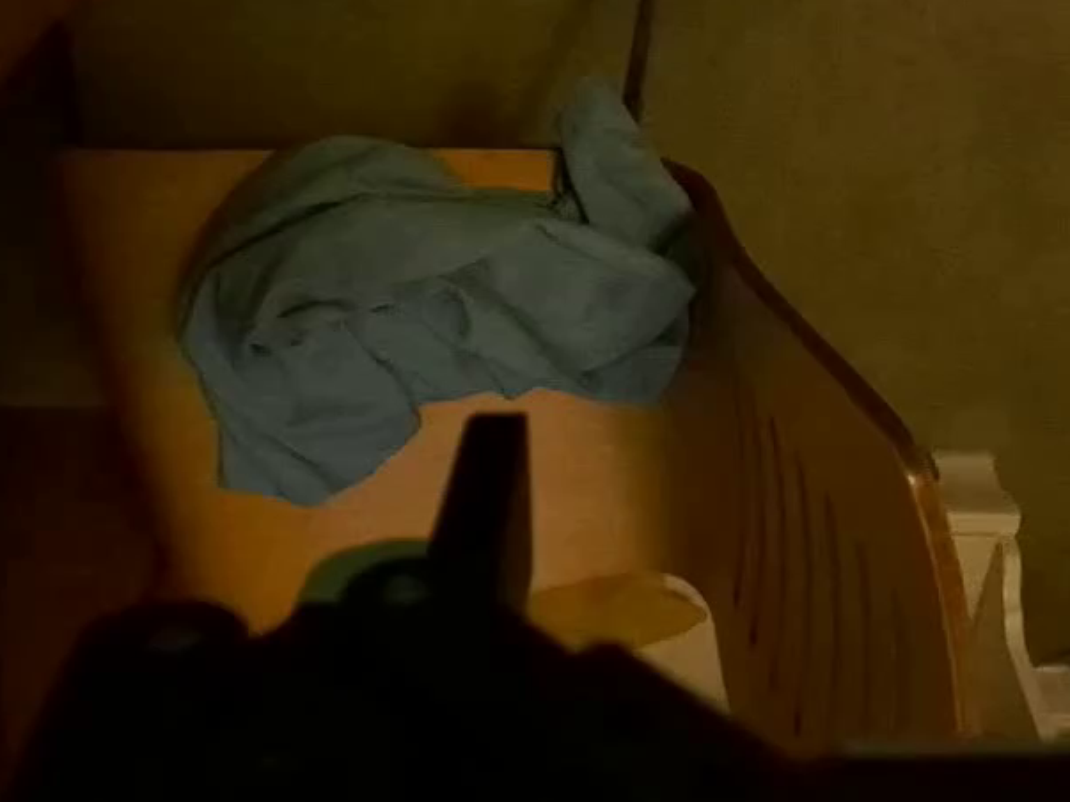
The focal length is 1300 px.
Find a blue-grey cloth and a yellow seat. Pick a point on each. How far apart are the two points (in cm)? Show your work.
Blue-grey cloth: at (391, 291), depth ~ 81.0 cm
Yellow seat: at (753, 487), depth ~ 76.7 cm
Offset across the image ~ 25.0 cm
Depth offset = 81.0 - 76.7 = 4.3 cm
Distance = sqrt(offset across the image**2 + depth offset**2) = sqrt(25.0**2 + 4.3**2) = 25.4 cm
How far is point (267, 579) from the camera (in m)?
1.01
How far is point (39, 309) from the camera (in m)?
1.34
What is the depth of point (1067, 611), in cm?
162.3
